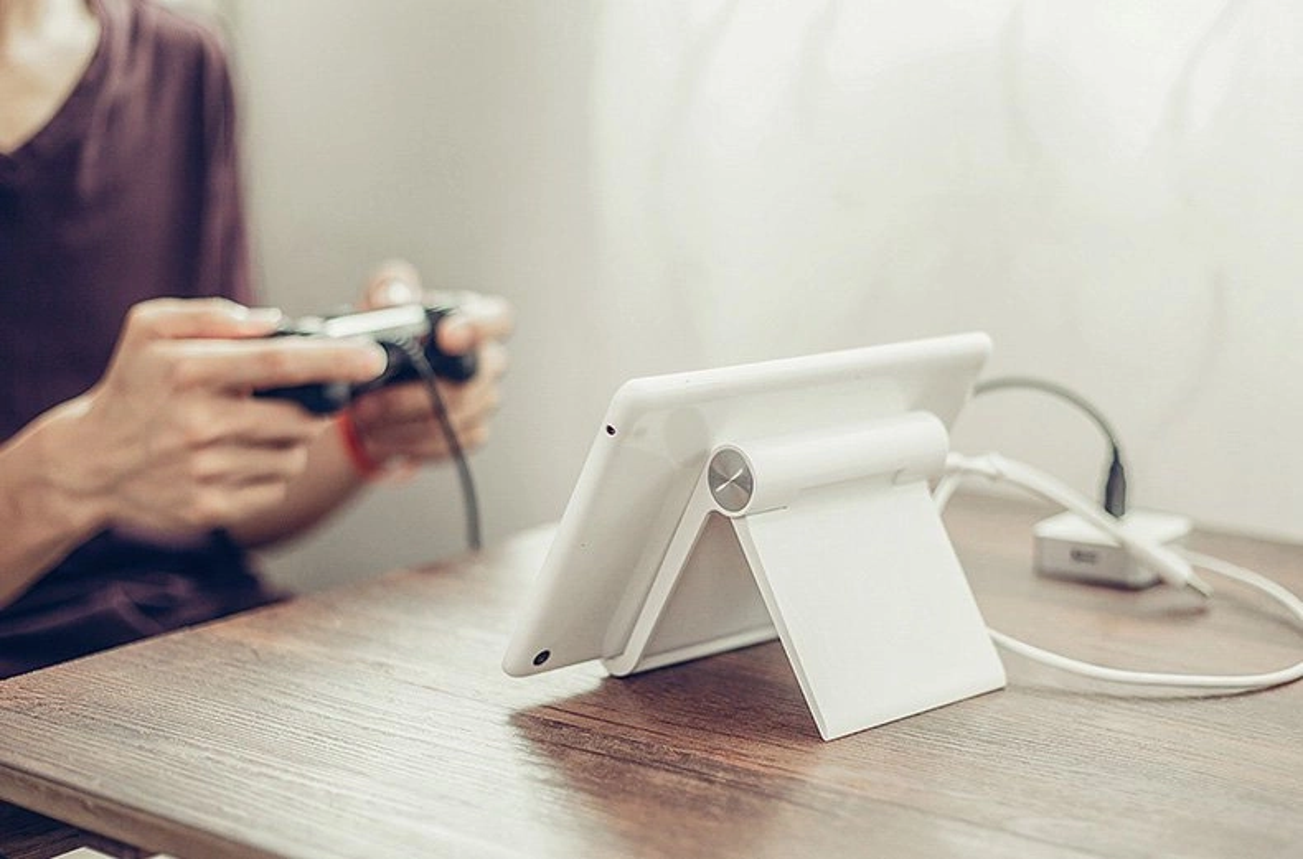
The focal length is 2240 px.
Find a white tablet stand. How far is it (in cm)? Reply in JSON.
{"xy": [825, 574], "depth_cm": 85.7}
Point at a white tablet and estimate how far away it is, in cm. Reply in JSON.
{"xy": [672, 469], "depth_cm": 84.1}
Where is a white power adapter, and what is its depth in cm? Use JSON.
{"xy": [1102, 549], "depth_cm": 100.1}
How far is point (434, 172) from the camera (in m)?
1.37
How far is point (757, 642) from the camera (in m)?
0.93
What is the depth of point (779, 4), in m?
1.17
